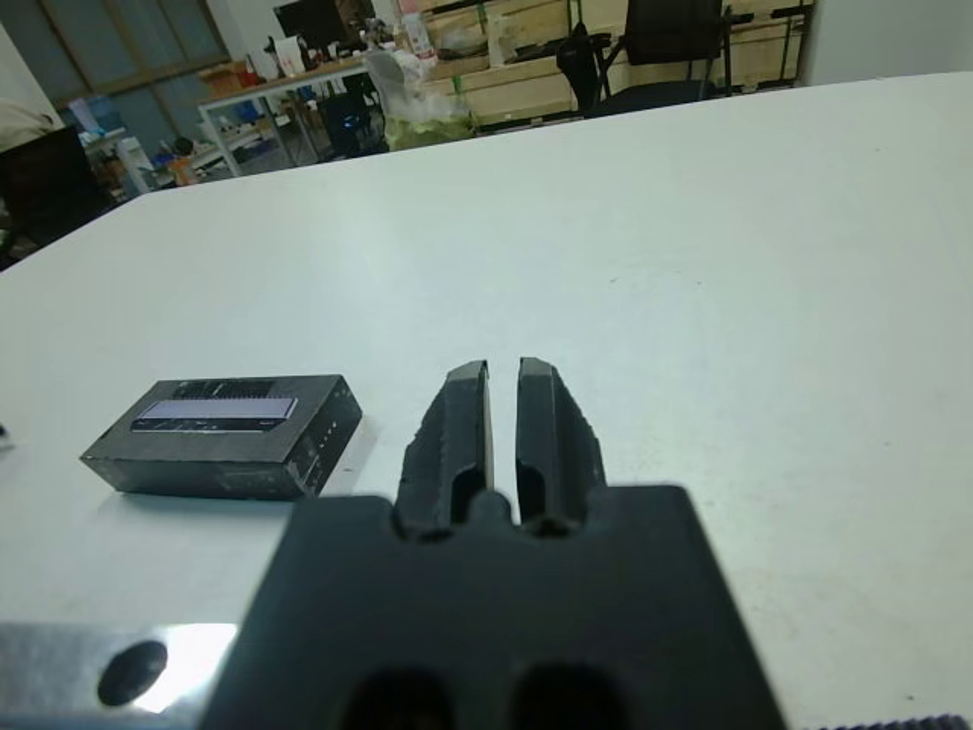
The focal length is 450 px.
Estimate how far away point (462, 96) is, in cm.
236.5
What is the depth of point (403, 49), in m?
2.662
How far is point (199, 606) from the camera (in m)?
0.164
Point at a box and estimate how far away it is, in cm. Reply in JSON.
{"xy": [228, 450], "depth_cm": 18.9}
